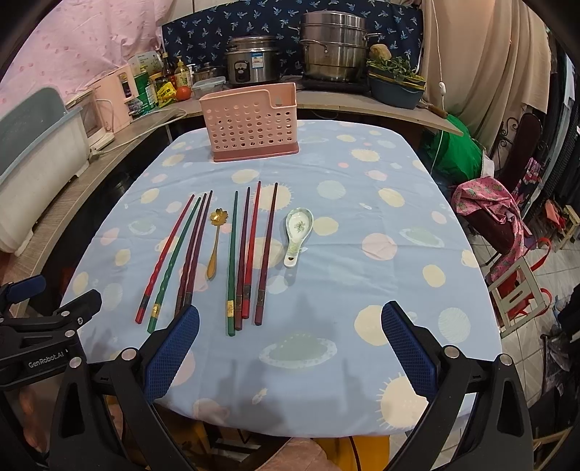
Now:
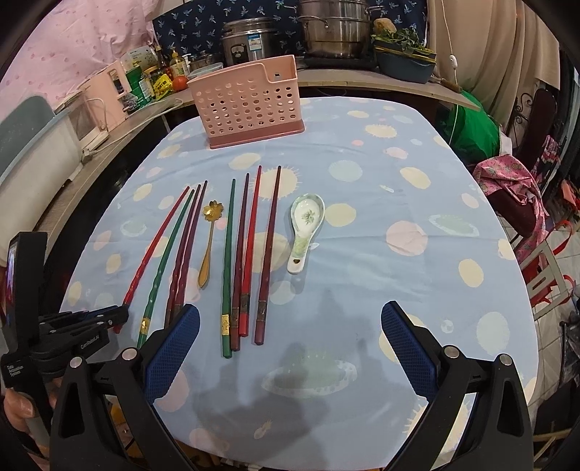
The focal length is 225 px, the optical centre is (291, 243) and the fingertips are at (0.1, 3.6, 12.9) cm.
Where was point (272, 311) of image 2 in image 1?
[269, 299]
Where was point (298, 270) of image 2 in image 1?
[292, 265]
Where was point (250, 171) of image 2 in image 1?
[251, 186]
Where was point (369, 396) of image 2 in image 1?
[347, 368]
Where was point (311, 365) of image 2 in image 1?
[299, 342]
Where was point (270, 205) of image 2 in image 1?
[268, 216]
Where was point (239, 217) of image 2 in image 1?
[242, 224]
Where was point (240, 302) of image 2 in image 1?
[243, 291]
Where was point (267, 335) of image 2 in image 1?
[264, 318]
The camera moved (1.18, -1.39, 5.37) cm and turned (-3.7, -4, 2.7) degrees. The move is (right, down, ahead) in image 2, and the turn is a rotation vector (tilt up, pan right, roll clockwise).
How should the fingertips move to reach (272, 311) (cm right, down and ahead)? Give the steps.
Same point in image 1: (269, 299)
Lens distortion: small
With the camera's turn undone = (269, 299) rotated by (3.7, 4, -2.7) degrees = (287, 284)
Disparity in y = 284 − 311 = -27 px
Pixels from centre = 284 − 243 = 41 px
Depth = (focal length × move down − pixels from centre × move ahead) ÷ disparity = (225 × (-1.39) − 41 × 5.37) ÷ (-27) = (-312.75 − 220.17) ÷ (-27) = -532.92 ÷ (-27) = 19.7 cm
Right of the camera ≈ -1.7 cm
Down from the camera ≈ 6.2 cm
From the fingertips = (right, down, depth) − fingertips = (-1.7, 6.2, 19.7) − (0.1, 3.6, 12.9) = (-1.8, 2.6, 6.8) cm
Is that point where the fingertips would close? no
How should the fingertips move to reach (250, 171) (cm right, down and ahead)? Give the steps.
Same point in image 1: (251, 186)
Lens distortion: too large to triangulate
Depth by eye ≈ 31.9 cm
Right of the camera ≈ -6.1 cm
Down from the camera ≈ -10.6 cm
From the fingertips = (right, down, depth) − fingertips = (-6.1, -10.6, 31.9) − (0.1, 3.6, 12.9) = (-6.2, -14.2, 19.0) cm
Is that point where the fingertips would close? no
